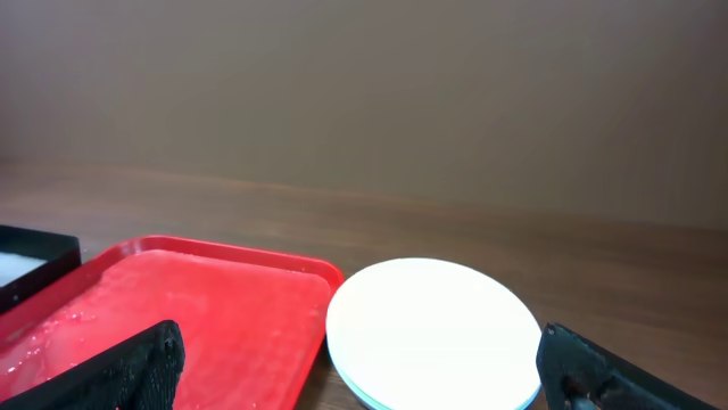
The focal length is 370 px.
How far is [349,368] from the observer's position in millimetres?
289

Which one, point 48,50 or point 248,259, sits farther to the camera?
point 48,50

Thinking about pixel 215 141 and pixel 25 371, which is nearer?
pixel 25 371

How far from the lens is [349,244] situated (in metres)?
0.491

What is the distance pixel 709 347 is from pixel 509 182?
1.017 ft

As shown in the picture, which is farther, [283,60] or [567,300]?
[283,60]

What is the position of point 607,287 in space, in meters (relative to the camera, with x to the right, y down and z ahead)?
(0.279, 0.095, 0.412)

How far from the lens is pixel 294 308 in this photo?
372 mm

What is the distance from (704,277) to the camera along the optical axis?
1.420 feet

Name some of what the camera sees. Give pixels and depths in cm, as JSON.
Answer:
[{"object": "red tray", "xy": [195, 308], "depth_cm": 37.1}]

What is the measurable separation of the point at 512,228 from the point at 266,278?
352mm

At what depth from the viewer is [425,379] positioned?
29.9 centimetres

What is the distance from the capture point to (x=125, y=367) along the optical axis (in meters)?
0.072

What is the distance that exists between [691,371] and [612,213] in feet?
1.010

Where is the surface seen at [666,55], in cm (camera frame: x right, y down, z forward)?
(39.2, -19.0, 46.9)

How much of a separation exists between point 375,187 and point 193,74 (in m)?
0.366

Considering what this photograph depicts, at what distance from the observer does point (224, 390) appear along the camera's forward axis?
0.287 meters

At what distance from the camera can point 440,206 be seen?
598mm
